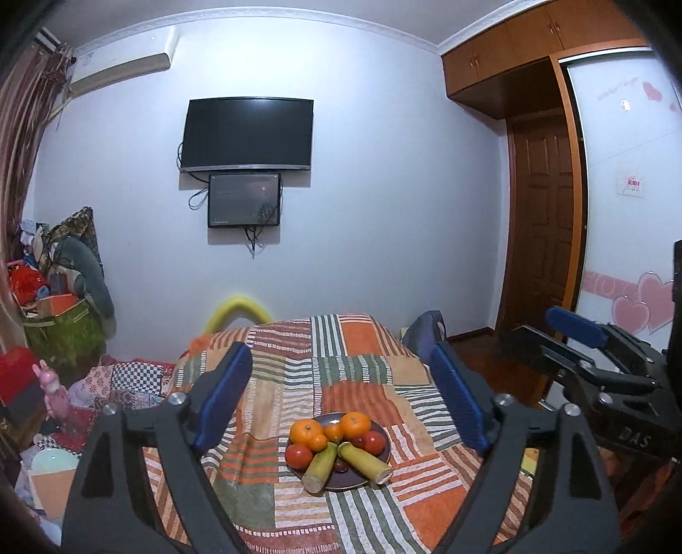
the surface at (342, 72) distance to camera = 1.32 m
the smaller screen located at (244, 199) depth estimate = 1.26 m
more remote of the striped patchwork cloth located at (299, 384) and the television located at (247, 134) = the television
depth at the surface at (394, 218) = 1.64 m
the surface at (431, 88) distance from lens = 1.53 m
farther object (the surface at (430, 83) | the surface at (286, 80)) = the surface at (430, 83)
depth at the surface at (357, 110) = 1.42 m
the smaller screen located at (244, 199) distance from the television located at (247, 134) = 0.36 m
